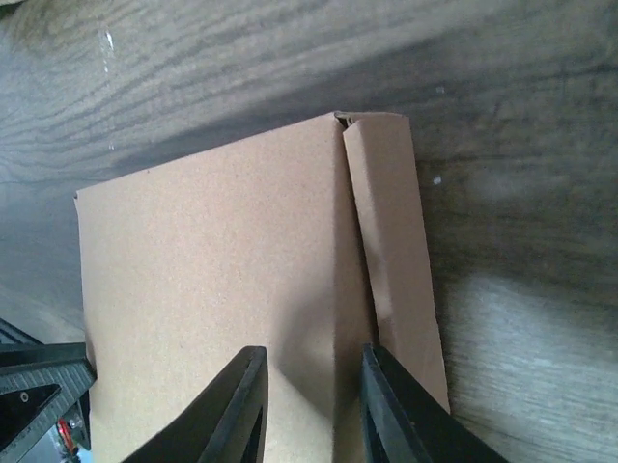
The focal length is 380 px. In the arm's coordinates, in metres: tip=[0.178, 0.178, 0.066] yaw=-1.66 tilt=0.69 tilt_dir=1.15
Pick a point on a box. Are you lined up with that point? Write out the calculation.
Box: pixel (277, 240)
Where the gripper would land, going straight down: (319, 363)
Gap right in the image ~ -0.021 m
Gap up in the image ~ 0.027 m
Image right, in the arm's axes = (cos(yaw), sin(yaw)) = (cos(-1.66), sin(-1.66)) = (-0.089, -0.996)
Image up, in the arm's axes = (-sin(yaw), cos(yaw)) = (0.996, -0.089)
Move = gap right * image right + gap up * image up = -0.021 * (-0.089, -0.996) + 0.027 * (0.996, -0.089) = (0.029, 0.019) m
New position = tip + move = (0.178, 0.178) + (0.029, 0.019) = (0.207, 0.197) m
Length of the move = sqrt(0.029**2 + 0.019**2) = 0.035 m
Lined up (within 0.02 m)? 0.035 >= 0.02, so no
